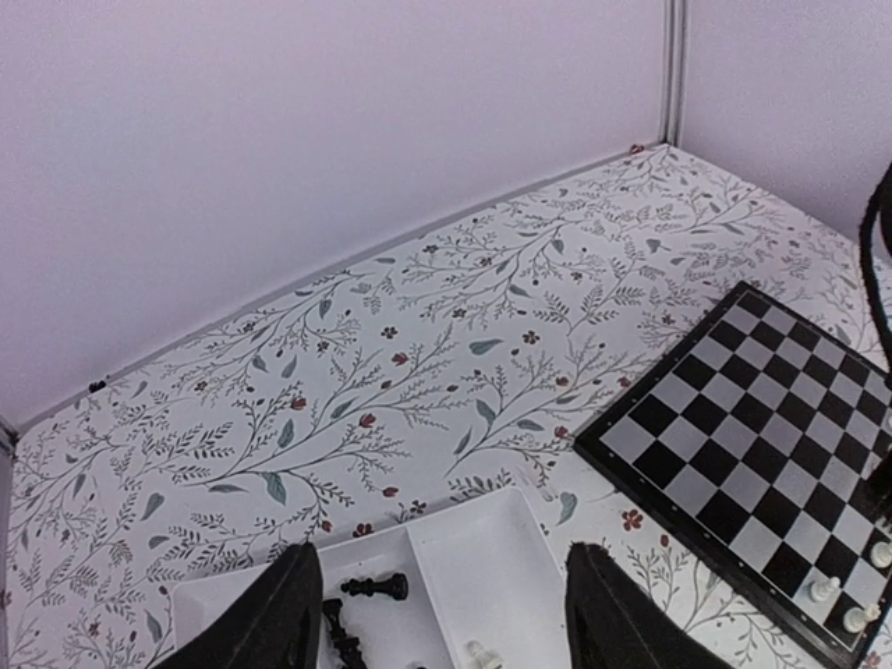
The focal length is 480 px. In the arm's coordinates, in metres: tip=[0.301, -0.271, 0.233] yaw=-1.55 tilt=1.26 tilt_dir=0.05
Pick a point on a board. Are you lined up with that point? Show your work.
Board: at (747, 442)
Where the gripper would land if lowered straight down: (482, 667)
Offset right in the image ≈ 0.217 m
Offset up in the image ≈ 0.134 m
Image right, in the arm's axes = (cos(yaw), sin(yaw)) = (cos(-1.55), sin(-1.55)) = (0.021, -1.000)
Image up, in the arm's axes = (-sin(yaw), cos(yaw)) = (1.000, 0.021)
Move = offset right × image right + offset up × image up = 0.217 × (0.021, -1.000) + 0.134 × (1.000, 0.021) = (0.139, -0.214) m
Target = tip + move = (0.301, -0.271) + (0.139, -0.214) = (0.440, -0.485) m
Distance to move = √(0.139² + (-0.214)²) = 0.255 m
Lined up (within 0.02 m)? 0.255 ≥ 0.02, so no
